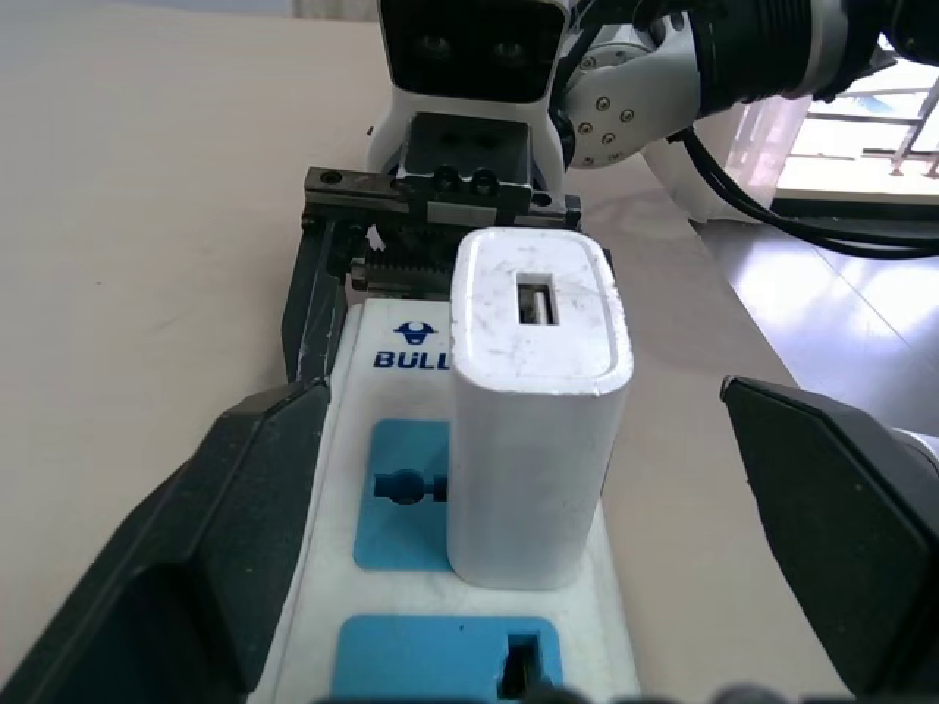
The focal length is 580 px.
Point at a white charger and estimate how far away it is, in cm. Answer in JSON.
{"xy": [539, 404], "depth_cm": 8.3}
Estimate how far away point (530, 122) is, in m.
0.170
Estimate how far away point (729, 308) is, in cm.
22.9
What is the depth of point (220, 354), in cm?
18.5
